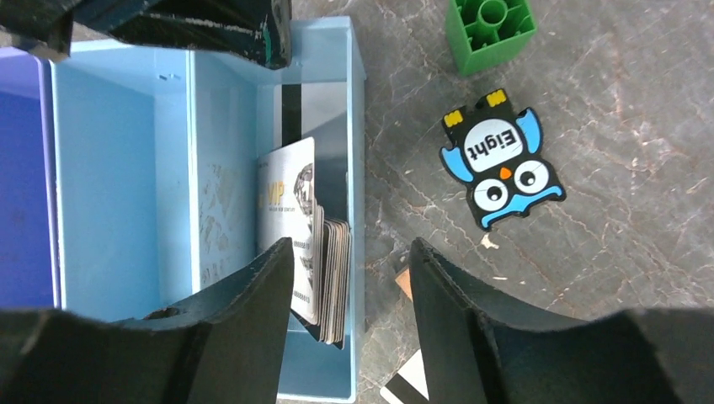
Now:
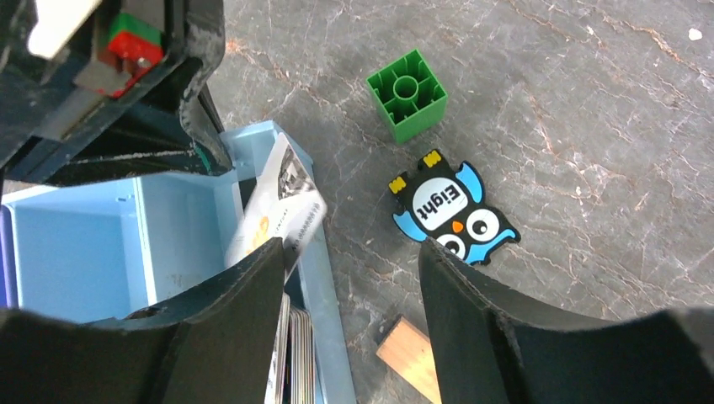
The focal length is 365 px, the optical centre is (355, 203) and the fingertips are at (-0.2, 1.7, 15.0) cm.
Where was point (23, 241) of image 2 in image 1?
[63, 107]
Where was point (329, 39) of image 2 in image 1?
out of view
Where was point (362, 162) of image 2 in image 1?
[417, 89]
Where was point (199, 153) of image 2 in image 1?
[266, 38]
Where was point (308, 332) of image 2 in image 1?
[346, 241]
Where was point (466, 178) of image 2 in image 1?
[526, 125]
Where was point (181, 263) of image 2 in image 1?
[219, 157]
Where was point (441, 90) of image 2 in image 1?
[531, 22]
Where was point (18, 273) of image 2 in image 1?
[56, 144]
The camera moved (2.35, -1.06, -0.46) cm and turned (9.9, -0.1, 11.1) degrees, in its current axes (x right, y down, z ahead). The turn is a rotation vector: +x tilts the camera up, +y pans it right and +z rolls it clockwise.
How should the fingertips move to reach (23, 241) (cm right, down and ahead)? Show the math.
Same point in image 1: (63, 107)
Lens distortion: small
Corrected for the turn = (63, 107) rotated by (-9.9, 0.1, -11.1) degrees = (62, 228)
Disparity in x = 62 - 23 = 39 px
Pixels from centre = 62 - 355 = -293 px
Depth = (focal length * move right - pixels from centre * move ahead) / disparity = (365 * 2.35 - (-293) * (-0.46)) / 39 = (857.75 - 134.78) / 39 = 722.97 / 39 = 18.5 cm
Right of the camera ≈ -17.0 cm
Down from the camera ≈ 2.0 cm
From the fingertips = (right, down, depth) - fingertips = (-17.0, 2.0, 18.5) - (-0.2, 1.7, 15.0) = (-16.8, 0.3, 3.5) cm
Between the fingers? no
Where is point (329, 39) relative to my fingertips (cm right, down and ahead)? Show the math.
Same point in image 1: out of view, so can't triangulate
Depth by eye ≈ 24.6 cm
Right of the camera = (x - centre x) * depth / focal length = (329 - 355) * 24.6 / 365 = -1.8 cm
Down from the camera = (y - centre y) * depth / focal length = (39 - 203) * 24.6 / 365 = -11.1 cm
From the fingertips = (right, down, depth) - fingertips = (-1.8, -11.1, 24.6) - (-0.2, 1.7, 15.0) = (-1.6, -12.8, 9.6) cm
Between the fingers? no
